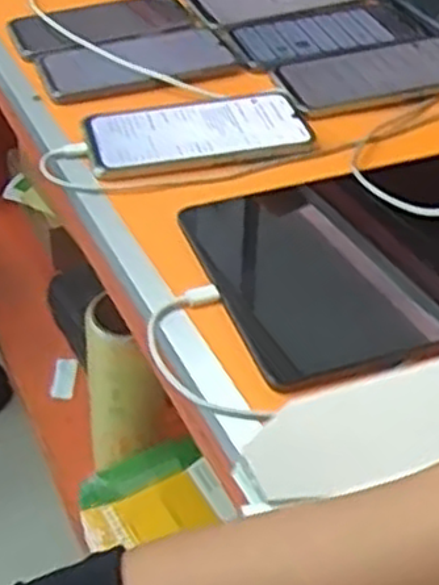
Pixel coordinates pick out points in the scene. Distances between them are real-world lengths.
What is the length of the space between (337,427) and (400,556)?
0.108 metres

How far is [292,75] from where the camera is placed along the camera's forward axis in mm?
727

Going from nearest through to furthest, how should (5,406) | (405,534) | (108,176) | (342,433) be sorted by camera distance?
(405,534) < (342,433) < (108,176) < (5,406)

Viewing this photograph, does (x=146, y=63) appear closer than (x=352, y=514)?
No

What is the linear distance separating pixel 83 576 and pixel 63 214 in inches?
50.44

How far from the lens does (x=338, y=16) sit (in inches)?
32.02

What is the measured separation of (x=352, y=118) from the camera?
68.7 centimetres

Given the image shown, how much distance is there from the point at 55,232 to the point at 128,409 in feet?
1.649

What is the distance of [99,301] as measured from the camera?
1051 millimetres

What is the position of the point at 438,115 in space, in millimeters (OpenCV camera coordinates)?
(177, -144, 695)

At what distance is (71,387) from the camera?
1.384m

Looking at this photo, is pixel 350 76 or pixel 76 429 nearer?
pixel 350 76

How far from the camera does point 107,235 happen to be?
0.630 m

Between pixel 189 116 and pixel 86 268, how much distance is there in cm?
82.3

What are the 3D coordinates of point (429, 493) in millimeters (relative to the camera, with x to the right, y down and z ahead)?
(77, 74, 340)

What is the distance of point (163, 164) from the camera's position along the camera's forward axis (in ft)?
2.028

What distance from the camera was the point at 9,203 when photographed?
161.4 cm

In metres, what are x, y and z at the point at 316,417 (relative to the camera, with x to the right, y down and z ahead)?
(0.046, 0.059, 0.431)

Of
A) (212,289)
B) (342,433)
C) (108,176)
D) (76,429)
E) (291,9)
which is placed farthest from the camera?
(76,429)

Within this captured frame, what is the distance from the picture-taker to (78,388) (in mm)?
1381

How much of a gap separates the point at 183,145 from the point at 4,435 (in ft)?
3.649

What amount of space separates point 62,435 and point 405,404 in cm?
103.7
